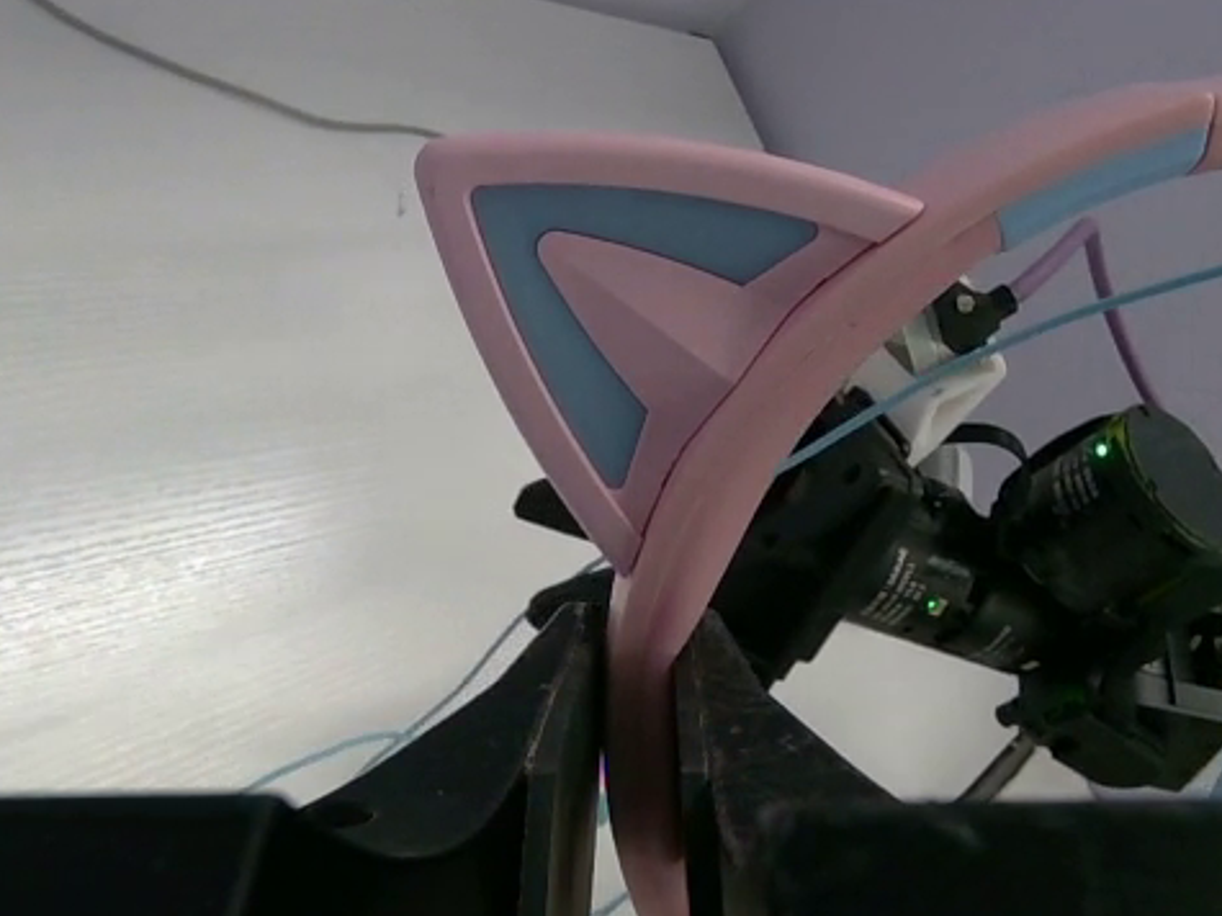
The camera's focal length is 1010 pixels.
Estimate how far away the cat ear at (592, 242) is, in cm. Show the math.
Physical size: about 3.7 cm
Edge pixels: (463, 137), (744, 366)
Size in pixels = sqrt((744 - 463)^2 + (366 - 137)^2) = 362 px
Distance from the camera = focal length * physical size / size in pixels = 1010 * 3.7 / 362 = 10.3 cm
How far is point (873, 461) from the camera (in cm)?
30.6
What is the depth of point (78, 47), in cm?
48.6
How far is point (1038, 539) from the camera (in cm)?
34.7
